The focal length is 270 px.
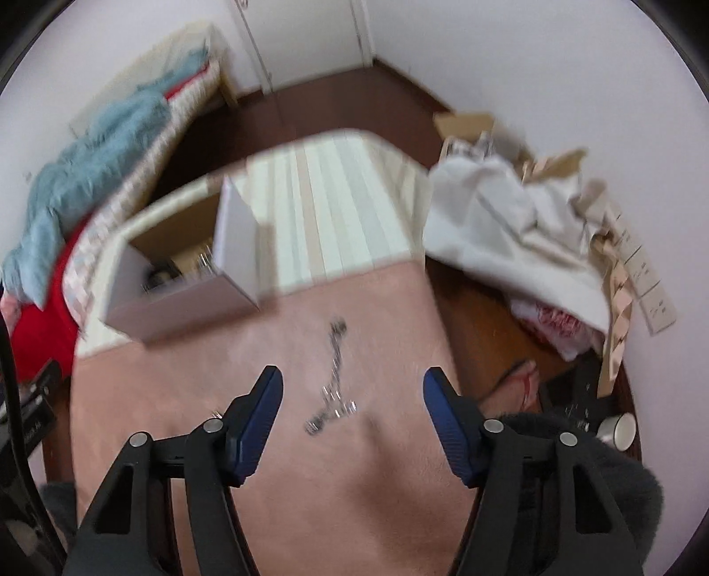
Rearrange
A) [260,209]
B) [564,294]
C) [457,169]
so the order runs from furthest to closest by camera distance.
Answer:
[457,169] → [564,294] → [260,209]

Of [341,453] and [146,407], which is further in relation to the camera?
[146,407]

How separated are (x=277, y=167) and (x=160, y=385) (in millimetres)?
328

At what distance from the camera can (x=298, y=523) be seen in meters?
0.16

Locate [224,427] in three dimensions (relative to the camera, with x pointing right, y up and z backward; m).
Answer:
(-0.040, -0.040, -0.073)

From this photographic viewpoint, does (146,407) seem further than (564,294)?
No

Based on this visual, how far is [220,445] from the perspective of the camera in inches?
2.70

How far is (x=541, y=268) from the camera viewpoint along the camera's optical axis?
0.48 meters

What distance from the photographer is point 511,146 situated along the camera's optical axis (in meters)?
0.65

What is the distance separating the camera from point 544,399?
0.52 m

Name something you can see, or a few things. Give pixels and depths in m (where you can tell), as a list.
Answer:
- chain [333,381]
- pink mat [355,488]: 0.174 m

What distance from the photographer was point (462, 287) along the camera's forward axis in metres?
0.69

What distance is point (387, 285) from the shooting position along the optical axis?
0.798 ft

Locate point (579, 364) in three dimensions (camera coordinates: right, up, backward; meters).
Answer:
(0.606, -0.171, -0.528)

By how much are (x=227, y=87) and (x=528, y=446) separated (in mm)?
2498

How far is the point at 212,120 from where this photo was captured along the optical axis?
1651 mm

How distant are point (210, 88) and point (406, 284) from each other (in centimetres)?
181.9

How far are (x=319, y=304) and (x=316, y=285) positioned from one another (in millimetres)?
20
